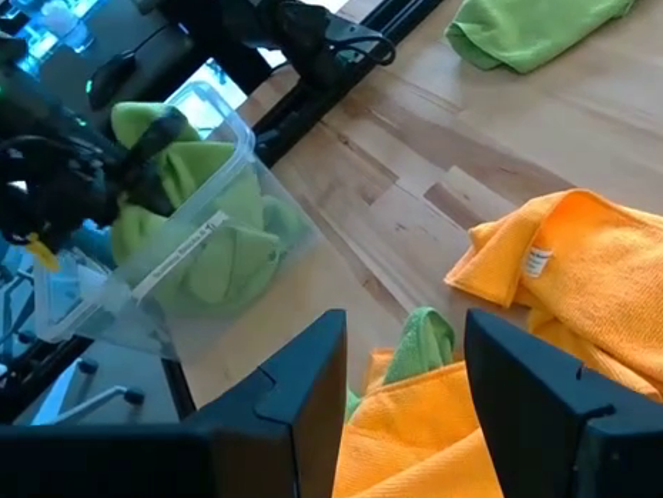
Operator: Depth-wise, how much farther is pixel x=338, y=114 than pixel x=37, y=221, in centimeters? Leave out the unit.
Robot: 18
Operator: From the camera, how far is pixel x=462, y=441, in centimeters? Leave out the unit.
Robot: 28
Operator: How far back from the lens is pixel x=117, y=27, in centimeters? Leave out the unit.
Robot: 105
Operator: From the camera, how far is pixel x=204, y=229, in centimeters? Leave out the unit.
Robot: 42
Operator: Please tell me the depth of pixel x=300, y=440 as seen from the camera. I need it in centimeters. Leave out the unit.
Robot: 6
